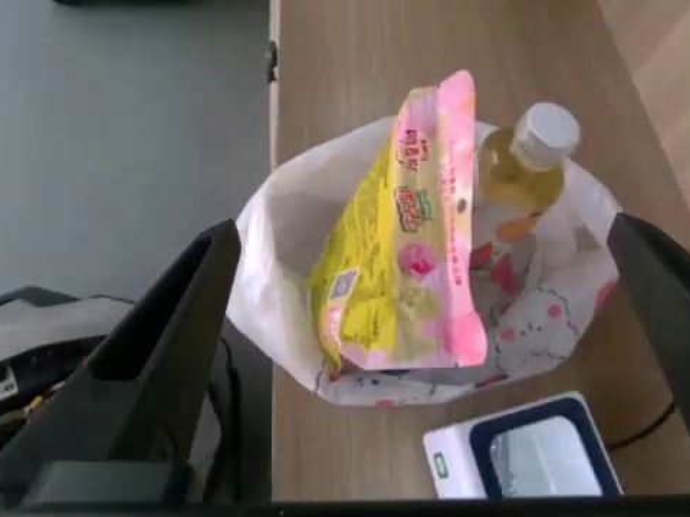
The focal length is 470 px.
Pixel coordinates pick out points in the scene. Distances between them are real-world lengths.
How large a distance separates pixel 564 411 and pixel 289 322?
0.695 ft

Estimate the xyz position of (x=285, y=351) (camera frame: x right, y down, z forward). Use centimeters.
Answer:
(-4.2, 6.7, 34.4)

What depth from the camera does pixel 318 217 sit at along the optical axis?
0.435 metres

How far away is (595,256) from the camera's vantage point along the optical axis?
0.393 m

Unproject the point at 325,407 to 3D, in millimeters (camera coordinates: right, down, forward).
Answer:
(-15, 122, 386)

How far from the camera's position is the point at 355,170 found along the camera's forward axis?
42.6cm

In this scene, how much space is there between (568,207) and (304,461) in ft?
1.013

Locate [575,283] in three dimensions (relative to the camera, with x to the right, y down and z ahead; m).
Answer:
(0.201, 0.022, 0.391)

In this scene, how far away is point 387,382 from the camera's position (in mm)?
348

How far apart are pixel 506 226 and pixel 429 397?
5.80 inches

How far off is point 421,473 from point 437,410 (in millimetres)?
53

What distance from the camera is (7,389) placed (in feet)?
2.597

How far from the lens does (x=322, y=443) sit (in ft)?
1.225

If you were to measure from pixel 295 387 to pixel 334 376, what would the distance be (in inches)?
2.23

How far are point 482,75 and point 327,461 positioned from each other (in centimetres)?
50.8

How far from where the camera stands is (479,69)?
61.2cm

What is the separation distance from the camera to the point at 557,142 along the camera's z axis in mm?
287

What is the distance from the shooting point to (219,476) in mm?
941
